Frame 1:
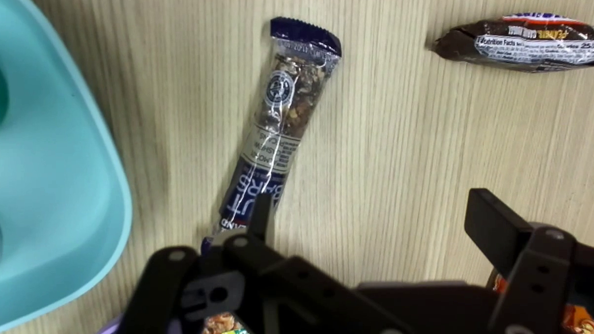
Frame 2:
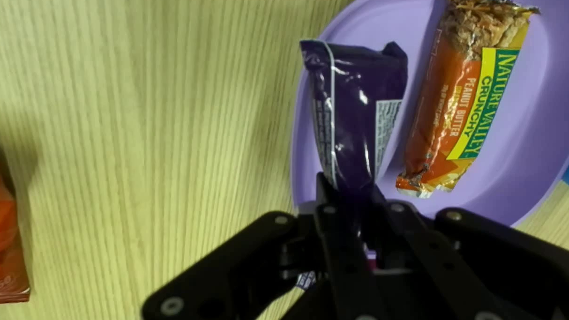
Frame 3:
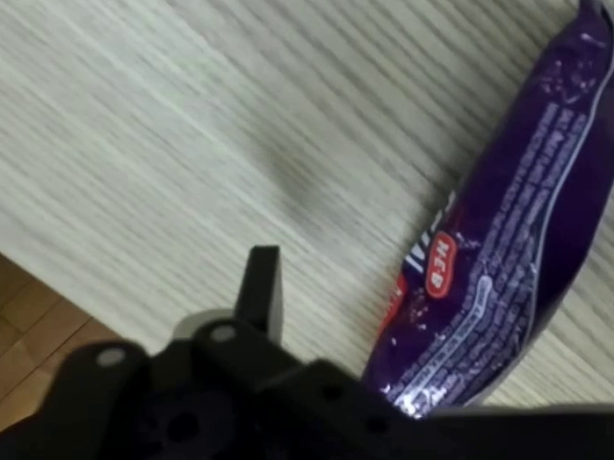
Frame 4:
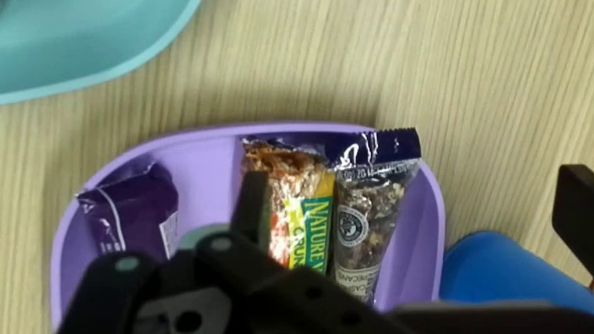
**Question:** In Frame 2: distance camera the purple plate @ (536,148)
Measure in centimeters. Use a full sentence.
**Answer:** In camera coordinates, the purple plate @ (536,148) has a depth of 24.8 cm.

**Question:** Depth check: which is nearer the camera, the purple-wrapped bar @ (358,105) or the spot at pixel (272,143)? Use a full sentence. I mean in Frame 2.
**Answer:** Measured from the camera, the closer of the purple-wrapped bar @ (358,105) and the spot at pixel (272,143) is the purple-wrapped bar @ (358,105).

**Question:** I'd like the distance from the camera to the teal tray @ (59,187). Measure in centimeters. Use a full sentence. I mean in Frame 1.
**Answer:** Along the camera's viewing axis, the teal tray @ (59,187) is 21.0 cm out.

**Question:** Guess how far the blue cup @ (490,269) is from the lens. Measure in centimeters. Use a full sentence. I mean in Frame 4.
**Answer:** The range from the camera to the blue cup @ (490,269) is 29.9 cm.

